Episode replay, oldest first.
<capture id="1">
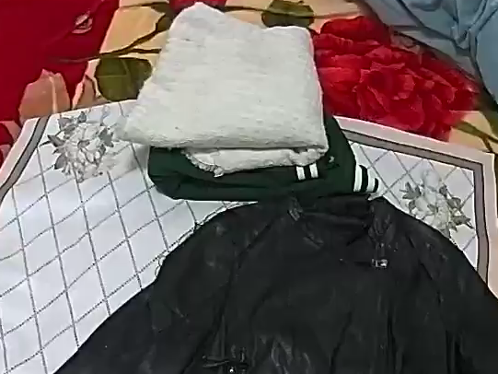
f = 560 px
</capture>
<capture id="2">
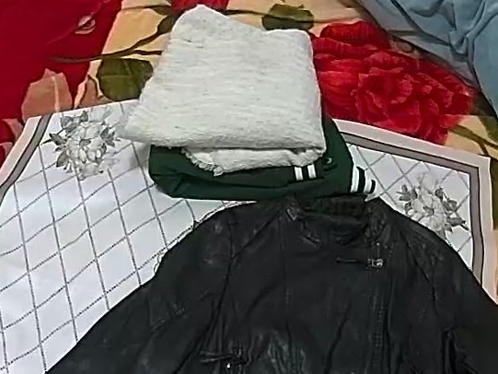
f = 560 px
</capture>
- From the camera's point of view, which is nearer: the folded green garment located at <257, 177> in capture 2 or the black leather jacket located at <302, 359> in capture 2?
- the black leather jacket
